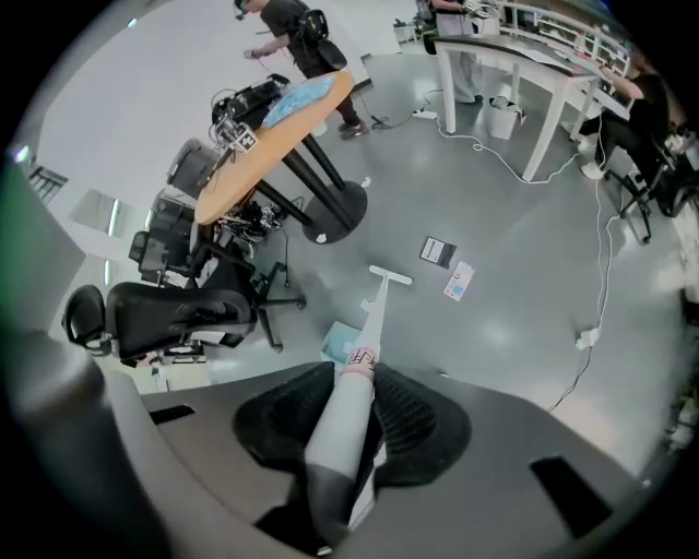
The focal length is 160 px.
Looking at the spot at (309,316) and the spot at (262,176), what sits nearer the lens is the spot at (262,176).
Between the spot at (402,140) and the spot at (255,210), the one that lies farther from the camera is the spot at (255,210).
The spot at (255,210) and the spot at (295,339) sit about 122.4 centimeters from each other.
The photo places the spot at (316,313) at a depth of 110.7 centimeters.
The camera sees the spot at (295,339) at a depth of 113.2 centimeters.
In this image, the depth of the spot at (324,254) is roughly 118.8 centimeters.
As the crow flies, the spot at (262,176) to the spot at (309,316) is 90.9 centimeters.
